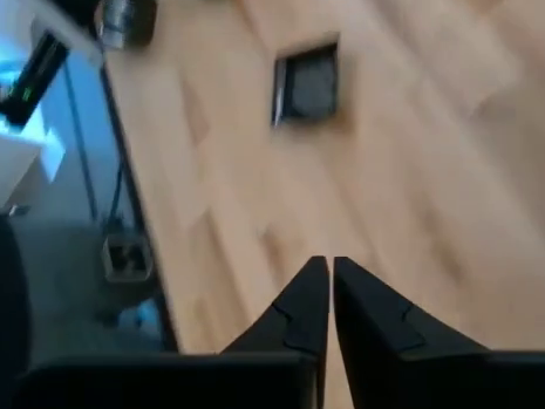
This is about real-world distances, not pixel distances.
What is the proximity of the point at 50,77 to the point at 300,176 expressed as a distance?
0.589 meters

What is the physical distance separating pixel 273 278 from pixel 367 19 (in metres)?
0.213

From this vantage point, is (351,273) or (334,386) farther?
(334,386)

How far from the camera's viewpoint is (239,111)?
14.10 inches

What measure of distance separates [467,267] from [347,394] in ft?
0.392

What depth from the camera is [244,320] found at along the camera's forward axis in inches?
12.76

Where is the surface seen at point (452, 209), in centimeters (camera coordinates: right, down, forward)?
(11.0, 0.3, 22.5)

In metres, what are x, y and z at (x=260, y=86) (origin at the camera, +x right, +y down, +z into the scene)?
(-0.010, -0.107, 0.344)

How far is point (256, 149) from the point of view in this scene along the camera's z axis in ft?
1.109

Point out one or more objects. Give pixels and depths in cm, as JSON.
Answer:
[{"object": "square plate", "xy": [306, 84], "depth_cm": 30.0}]

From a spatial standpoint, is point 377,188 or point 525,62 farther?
point 377,188

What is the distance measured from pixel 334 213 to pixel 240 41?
7.96 inches

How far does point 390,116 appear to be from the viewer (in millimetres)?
259

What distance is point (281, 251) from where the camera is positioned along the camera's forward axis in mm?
306

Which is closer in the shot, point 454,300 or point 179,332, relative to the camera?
point 454,300

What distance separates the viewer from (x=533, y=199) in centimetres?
19.7

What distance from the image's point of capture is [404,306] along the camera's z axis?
0.072 meters

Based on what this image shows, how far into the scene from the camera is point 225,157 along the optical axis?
0.363 m
